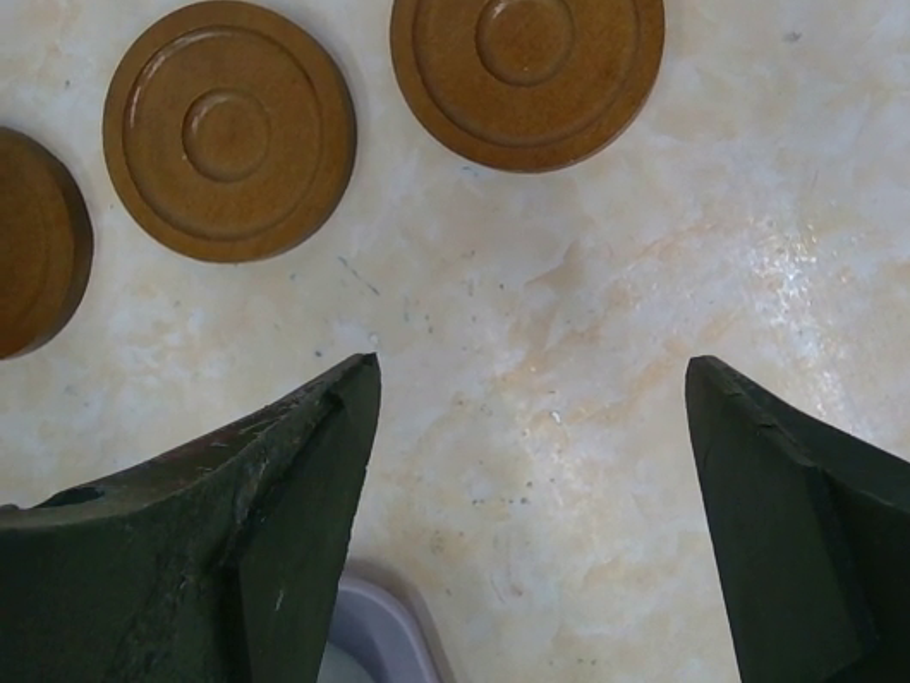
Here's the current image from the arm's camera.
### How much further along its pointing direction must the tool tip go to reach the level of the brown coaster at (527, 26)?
167 millimeters

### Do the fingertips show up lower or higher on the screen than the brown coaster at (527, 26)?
lower

